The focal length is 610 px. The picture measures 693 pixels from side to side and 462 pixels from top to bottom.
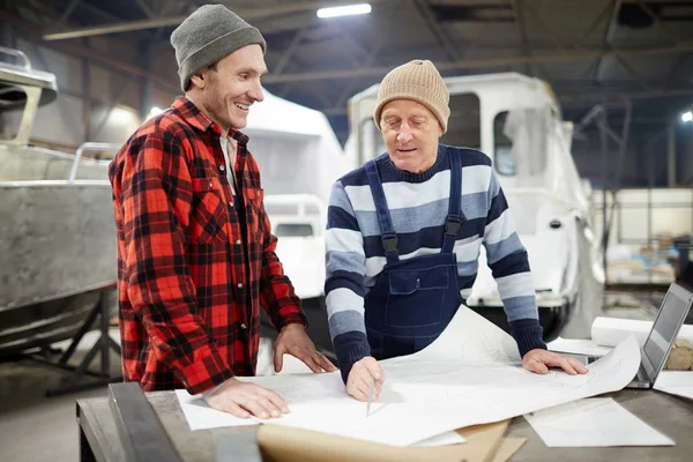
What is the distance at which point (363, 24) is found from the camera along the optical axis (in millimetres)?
10242

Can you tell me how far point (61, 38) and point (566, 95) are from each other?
33.2ft

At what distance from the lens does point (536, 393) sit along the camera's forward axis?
1.09 m

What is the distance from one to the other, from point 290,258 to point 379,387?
3108 mm

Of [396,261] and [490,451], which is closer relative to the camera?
[490,451]

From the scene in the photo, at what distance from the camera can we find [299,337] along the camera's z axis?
4.54ft

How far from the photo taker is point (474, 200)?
1400 millimetres

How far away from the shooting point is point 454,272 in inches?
56.5

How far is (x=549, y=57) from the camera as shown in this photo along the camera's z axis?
1007 centimetres

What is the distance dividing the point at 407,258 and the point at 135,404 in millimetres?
672

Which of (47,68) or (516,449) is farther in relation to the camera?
(47,68)

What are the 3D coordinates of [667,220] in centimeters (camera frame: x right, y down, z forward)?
(530, -18, 1002)

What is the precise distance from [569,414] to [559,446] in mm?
153

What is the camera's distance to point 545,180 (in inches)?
153

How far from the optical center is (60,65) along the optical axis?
10281 mm

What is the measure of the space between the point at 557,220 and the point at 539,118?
74 cm

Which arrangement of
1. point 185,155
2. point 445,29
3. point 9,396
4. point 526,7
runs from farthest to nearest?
point 445,29 > point 526,7 > point 9,396 > point 185,155

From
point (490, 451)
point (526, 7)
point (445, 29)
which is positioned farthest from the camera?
point (445, 29)

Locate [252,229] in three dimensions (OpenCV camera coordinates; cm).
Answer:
(-21, 0, 136)

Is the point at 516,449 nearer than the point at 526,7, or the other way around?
the point at 516,449

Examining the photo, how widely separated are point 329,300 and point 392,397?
0.88 feet

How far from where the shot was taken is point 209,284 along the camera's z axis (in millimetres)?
1265

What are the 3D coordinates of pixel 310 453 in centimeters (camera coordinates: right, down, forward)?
(-5, 31, 84)
